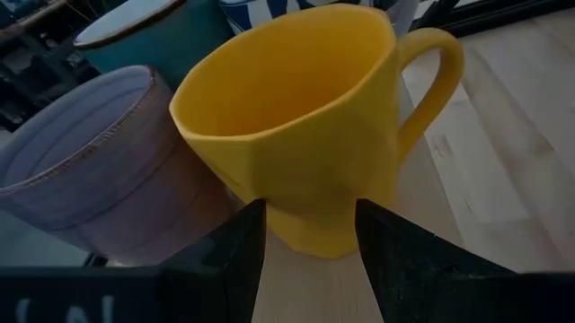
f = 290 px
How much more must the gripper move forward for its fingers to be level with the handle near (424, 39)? about 3 centimeters
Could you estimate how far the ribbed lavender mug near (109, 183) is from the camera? about 11 centimeters
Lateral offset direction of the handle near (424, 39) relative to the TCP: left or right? right
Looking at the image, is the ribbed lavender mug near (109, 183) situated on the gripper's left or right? left
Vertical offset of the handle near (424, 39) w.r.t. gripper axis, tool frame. up by 6 centimeters
